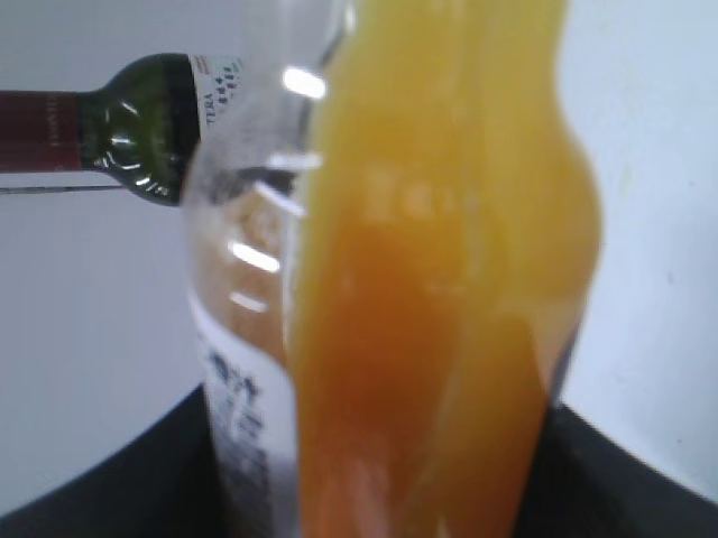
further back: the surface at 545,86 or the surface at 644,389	The surface at 545,86.
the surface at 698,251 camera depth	149 mm.
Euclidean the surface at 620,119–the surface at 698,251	48 mm.
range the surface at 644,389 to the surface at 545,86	104 mm.
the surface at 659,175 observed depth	160 mm.
